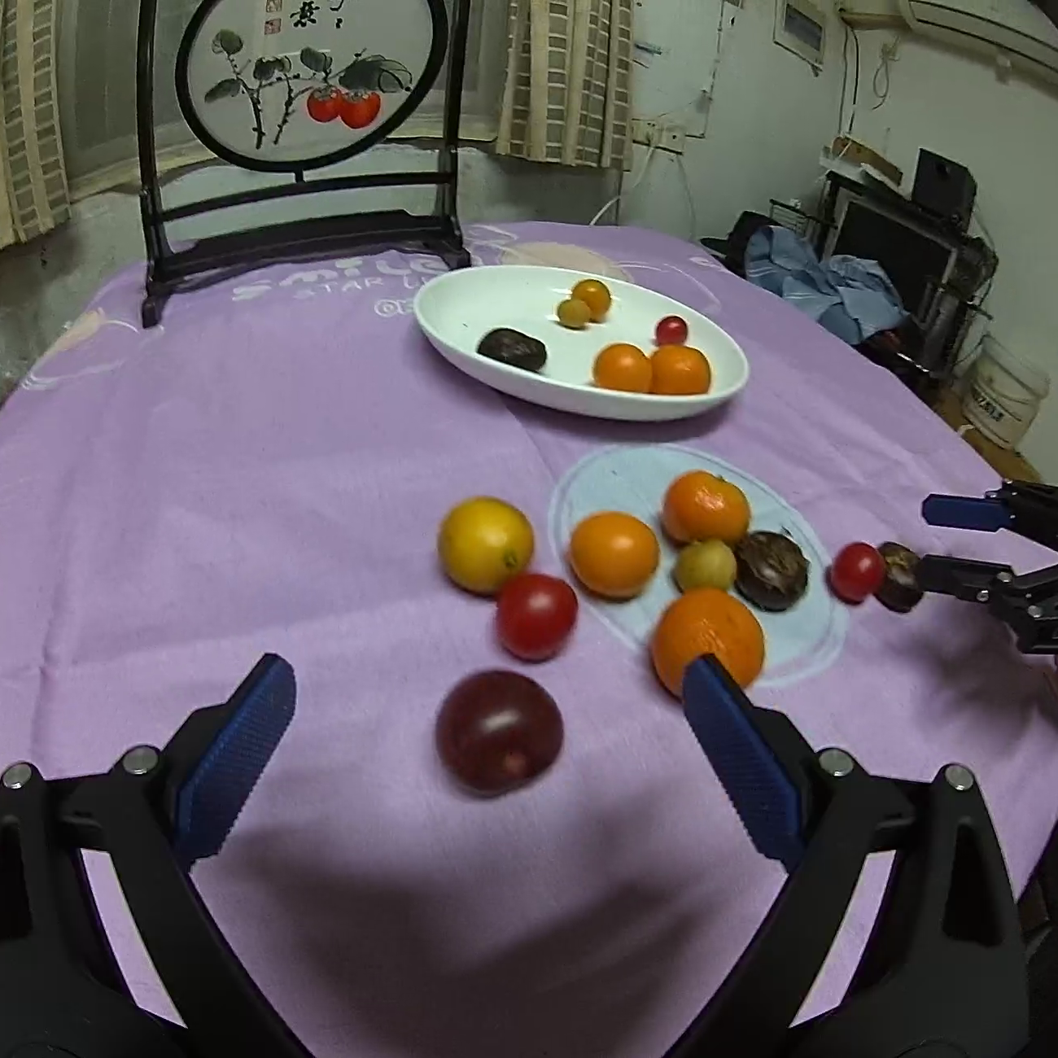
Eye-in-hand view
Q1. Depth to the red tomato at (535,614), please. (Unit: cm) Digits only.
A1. 16.8

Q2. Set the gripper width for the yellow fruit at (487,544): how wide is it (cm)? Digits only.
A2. 3.6

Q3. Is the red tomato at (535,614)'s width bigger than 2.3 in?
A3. no

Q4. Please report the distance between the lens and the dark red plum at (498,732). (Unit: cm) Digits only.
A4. 12.6

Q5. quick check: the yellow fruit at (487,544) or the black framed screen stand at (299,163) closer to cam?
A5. yellow fruit

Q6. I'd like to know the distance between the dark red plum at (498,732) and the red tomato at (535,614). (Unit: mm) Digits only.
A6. 50

